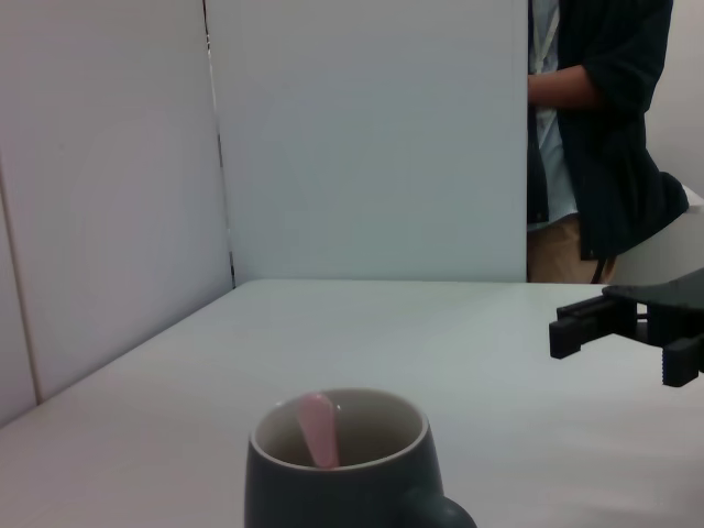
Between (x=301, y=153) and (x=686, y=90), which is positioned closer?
(x=301, y=153)

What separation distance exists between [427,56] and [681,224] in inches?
34.49

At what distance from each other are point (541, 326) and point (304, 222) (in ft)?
1.152

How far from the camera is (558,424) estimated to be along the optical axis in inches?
18.68

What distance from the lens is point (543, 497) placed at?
39.0 centimetres

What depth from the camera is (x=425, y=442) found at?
286 millimetres

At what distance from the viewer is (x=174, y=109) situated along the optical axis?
774 mm

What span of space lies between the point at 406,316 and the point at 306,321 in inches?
4.42

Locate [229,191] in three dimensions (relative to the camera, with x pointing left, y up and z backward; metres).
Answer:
(0.156, 0.101, -0.906)

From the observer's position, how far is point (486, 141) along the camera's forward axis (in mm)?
806

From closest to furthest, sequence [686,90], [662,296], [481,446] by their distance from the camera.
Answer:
[662,296], [481,446], [686,90]

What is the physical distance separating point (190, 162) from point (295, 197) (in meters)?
0.144

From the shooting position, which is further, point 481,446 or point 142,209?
point 142,209

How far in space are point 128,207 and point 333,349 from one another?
255 millimetres

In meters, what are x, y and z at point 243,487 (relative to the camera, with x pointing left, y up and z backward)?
(0.064, -0.139, -0.425)

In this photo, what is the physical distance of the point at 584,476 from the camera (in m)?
0.407

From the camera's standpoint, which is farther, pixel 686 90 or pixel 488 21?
pixel 686 90

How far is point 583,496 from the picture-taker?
388mm

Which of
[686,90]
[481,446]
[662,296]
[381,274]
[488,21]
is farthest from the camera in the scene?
[686,90]

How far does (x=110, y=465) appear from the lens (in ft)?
1.529

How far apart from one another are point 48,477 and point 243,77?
0.564m

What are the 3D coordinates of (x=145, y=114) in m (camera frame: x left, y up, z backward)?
(0.211, 0.162, -0.717)

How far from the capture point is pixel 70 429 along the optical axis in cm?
52.6
